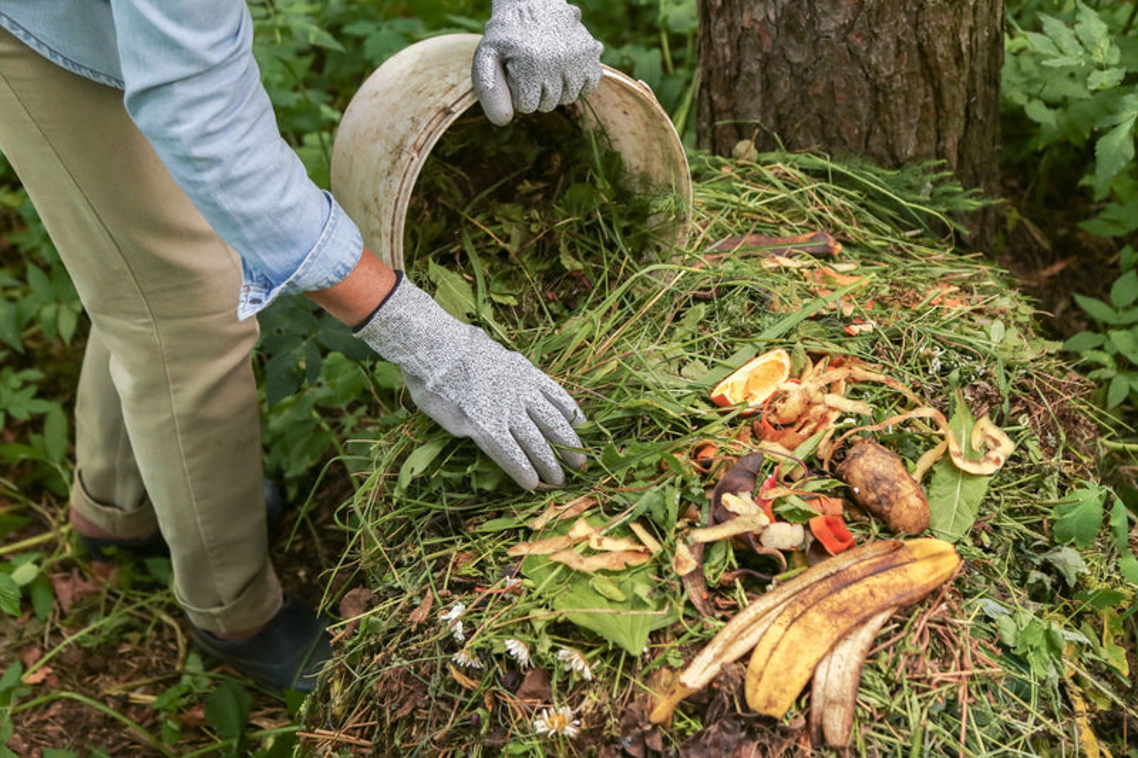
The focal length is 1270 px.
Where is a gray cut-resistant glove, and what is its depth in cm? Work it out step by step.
Location: (477, 386)
Edge pixels: (380, 306), (579, 465)
Size in pixels = sqrt((579 - 380)^2 + (465 - 306)^2) = 255 px
Actual size: about 18.0 cm
Distance = focal length * actual size / size in pixels = 1270 * 18.0 / 255 = 89.6 cm
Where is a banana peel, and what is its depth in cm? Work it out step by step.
Location: (814, 620)
Edge pixels: (649, 717), (948, 543)
Size in pixels = sqrt((948 - 649)^2 + (717 - 543)^2) = 346 px
Actual size: about 22.3 cm
Distance = focal length * actual size / size in pixels = 1270 * 22.3 / 346 = 81.9 cm
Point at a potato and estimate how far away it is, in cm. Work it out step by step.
Location: (885, 487)
Edge pixels: (849, 450), (923, 529)
Size in pixels = sqrt((923 - 849)^2 + (529 - 450)^2) = 108 px
Actual size: about 7.5 cm
Distance = focal length * actual size / size in pixels = 1270 * 7.5 / 108 = 88.2 cm
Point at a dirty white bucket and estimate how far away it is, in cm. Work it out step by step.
Location: (440, 100)
Edge pixels: (337, 137), (679, 140)
Size in pixels = sqrt((679 - 337)^2 + (140 - 137)^2) = 342 px
Actual size: about 26.1 cm
Distance = focal length * actual size / size in pixels = 1270 * 26.1 / 342 = 96.9 cm
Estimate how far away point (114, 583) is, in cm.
126.0
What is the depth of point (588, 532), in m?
0.867
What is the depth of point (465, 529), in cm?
92.3
